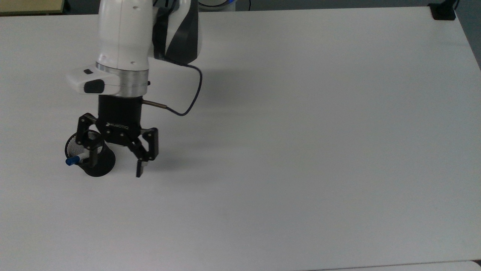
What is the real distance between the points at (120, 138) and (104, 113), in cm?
5.6
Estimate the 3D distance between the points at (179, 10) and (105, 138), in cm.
27.6
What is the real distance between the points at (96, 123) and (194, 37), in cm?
24.3
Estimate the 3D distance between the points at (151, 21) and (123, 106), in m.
0.150
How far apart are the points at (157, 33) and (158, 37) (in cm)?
0.7
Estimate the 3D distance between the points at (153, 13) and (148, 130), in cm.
20.6
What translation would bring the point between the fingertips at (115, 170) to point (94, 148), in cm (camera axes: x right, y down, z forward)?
-3.5, -4.5, -1.8
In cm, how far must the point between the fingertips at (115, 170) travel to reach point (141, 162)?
6.2
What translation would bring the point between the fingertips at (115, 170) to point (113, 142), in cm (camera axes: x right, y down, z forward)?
0.8, -5.5, -3.4
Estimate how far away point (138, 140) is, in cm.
64.9
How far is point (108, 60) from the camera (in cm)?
54.2
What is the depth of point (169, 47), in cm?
62.4
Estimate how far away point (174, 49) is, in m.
0.625
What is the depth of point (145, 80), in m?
0.583
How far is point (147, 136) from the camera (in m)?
0.619
